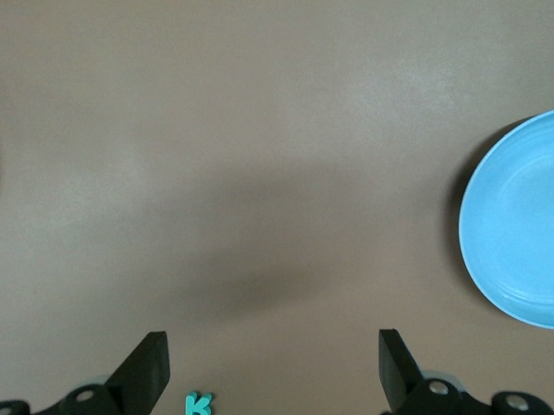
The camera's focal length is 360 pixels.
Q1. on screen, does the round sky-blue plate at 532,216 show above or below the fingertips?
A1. above

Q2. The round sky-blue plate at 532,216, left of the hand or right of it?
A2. right

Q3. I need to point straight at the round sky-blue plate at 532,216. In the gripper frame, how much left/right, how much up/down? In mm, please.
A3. 227 mm to the right / 30 mm up

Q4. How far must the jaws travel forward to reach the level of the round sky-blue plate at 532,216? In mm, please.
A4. approx. 163 mm

